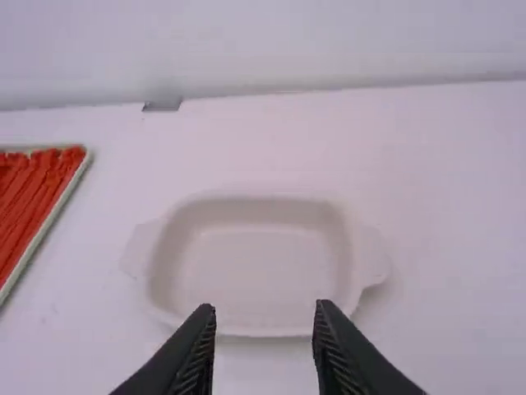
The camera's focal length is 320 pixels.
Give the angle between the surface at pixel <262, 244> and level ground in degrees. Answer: 1
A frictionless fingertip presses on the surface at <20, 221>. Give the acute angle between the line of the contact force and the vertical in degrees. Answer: 1
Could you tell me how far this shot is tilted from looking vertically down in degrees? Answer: 42
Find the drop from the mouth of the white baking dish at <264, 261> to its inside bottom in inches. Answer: 1.6
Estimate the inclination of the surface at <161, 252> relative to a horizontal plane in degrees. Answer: 75
